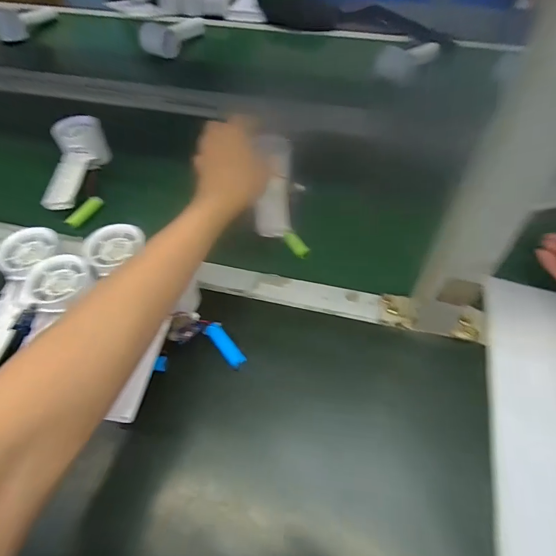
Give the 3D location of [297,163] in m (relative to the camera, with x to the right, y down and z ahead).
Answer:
(0.034, -0.204, 0.657)

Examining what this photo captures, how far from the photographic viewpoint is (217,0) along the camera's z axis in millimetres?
941

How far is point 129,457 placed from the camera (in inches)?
18.17

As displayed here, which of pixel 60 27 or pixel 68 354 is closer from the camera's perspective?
pixel 68 354

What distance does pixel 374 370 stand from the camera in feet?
2.055

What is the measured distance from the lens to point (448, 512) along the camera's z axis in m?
0.531

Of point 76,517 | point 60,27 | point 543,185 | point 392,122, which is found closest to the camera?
point 76,517

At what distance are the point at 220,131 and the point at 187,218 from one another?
0.457ft

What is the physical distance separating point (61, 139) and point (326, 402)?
1.880ft

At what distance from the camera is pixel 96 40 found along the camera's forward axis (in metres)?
0.971

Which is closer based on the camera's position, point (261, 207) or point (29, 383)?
point (29, 383)

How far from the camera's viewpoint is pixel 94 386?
0.238 m

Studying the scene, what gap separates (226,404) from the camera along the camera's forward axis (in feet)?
1.894

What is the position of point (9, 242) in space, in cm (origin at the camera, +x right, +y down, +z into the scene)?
(-27.2, -3.6, 37.4)

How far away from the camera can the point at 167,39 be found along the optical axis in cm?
74.6

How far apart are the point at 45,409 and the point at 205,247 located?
16.2 centimetres

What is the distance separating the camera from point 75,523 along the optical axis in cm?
38.7

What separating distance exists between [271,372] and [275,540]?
239mm

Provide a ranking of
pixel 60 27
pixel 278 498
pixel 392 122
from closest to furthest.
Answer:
pixel 278 498, pixel 392 122, pixel 60 27

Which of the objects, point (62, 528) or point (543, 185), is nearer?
point (62, 528)

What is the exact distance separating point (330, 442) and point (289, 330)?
195 mm

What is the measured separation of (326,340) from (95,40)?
982mm

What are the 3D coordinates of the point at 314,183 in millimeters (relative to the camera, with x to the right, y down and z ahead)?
(66, -170, 666)
